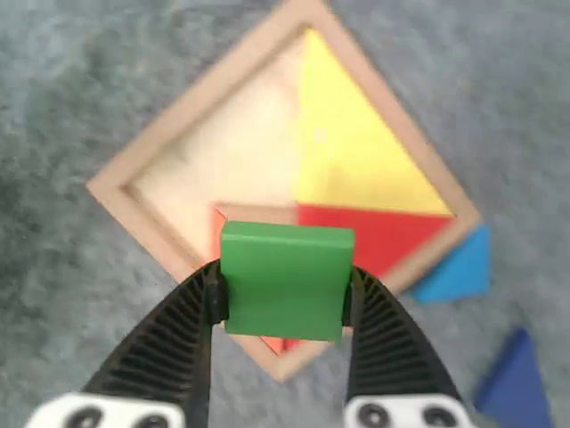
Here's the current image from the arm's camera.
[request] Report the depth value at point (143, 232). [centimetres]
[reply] 18.2 cm
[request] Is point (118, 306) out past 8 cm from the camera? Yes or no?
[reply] yes
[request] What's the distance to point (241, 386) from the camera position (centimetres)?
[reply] 20.5 cm
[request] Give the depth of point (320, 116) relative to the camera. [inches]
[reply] 6.7 in
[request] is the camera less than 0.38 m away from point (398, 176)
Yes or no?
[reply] yes
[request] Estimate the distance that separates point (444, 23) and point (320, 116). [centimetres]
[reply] 6.6 cm
